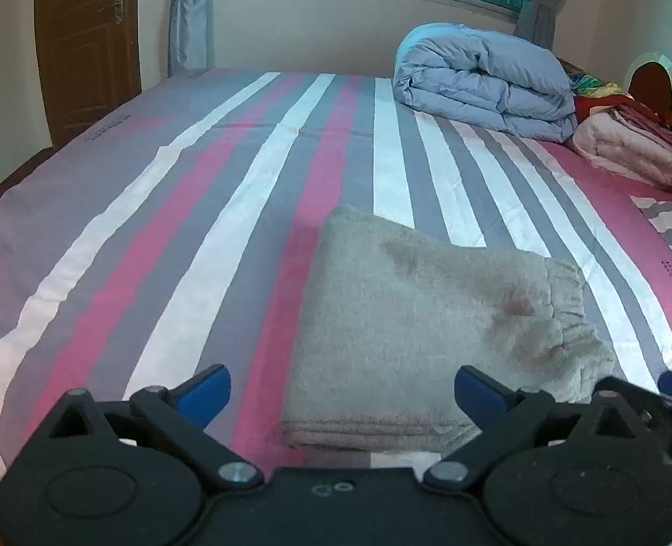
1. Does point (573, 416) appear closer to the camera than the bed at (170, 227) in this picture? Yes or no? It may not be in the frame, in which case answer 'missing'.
Yes
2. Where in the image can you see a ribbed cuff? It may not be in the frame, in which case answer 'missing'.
missing
